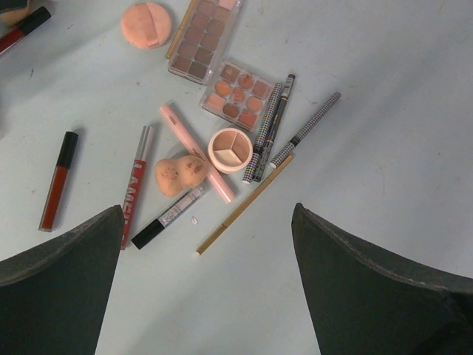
If the picture were rotated 90 degrees clockwise, would the round compact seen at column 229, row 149 appear above or below the makeup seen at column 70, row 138?
below

To bring the makeup and the gripper together by moving only the gripper, which way should it go in the camera view: left or right?
left

